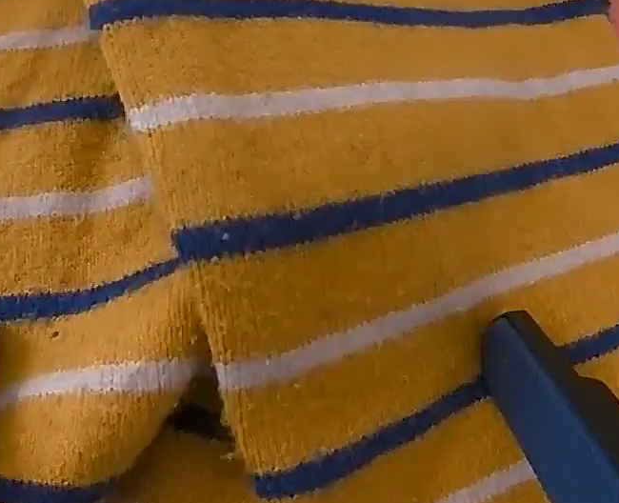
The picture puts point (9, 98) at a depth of 104 mm.
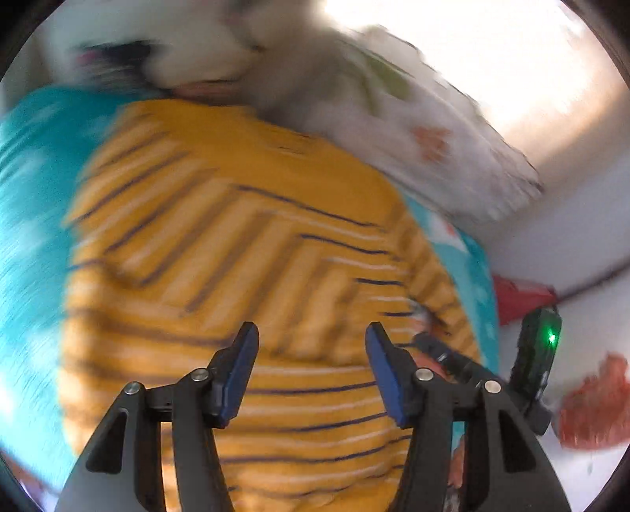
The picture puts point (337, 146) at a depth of 359 mm.
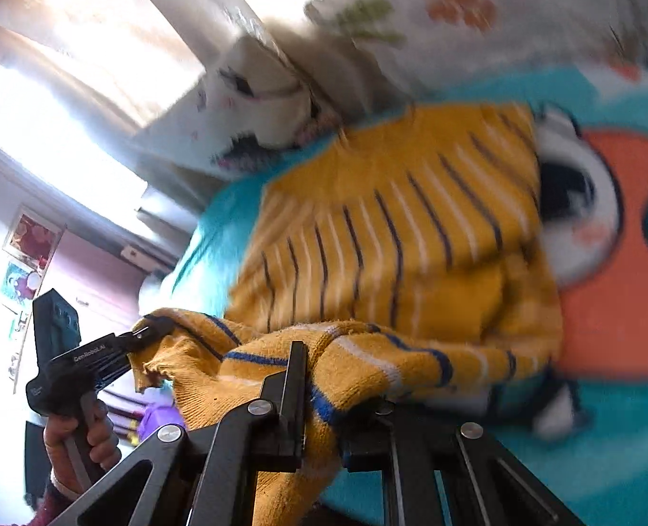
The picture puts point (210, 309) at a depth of 452 mm.
